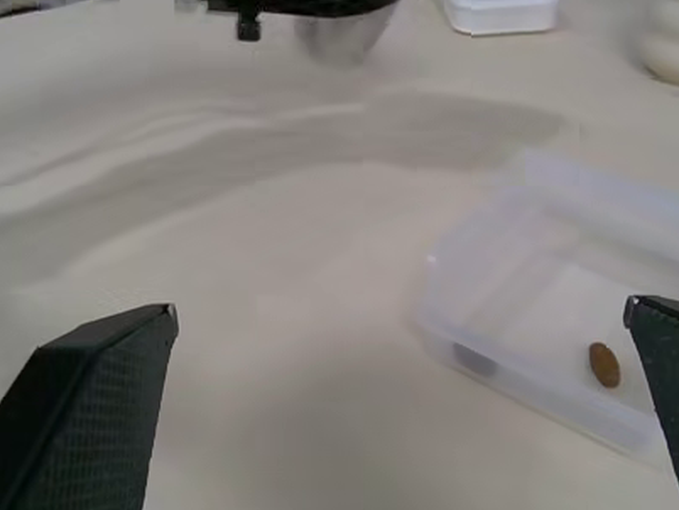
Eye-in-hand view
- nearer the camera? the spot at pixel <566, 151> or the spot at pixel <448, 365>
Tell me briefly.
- The spot at pixel <448, 365>, by the look of it.
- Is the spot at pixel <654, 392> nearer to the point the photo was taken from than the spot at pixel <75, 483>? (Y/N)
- N
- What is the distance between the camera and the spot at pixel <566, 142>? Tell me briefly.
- 39.5cm from the camera.
